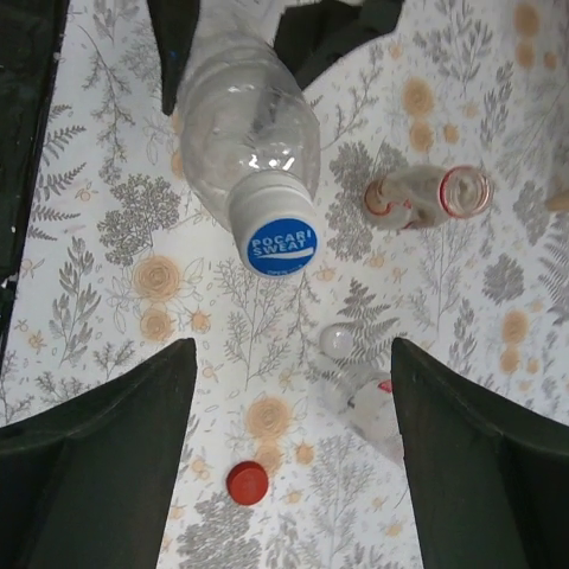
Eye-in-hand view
Does `assert z(the labelled bottle @ [250, 130]) >= z(the red cap @ [247, 483])` pass, with z the distance along the camera's optical axis? Answer in JSON. -> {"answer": "no"}
With two side-by-side cameras at this spot, which would have the smaller pixel offset between views: the red cap @ [247, 483] or the labelled bottle @ [250, 130]? Answer in JSON. -> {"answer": "the red cap"}
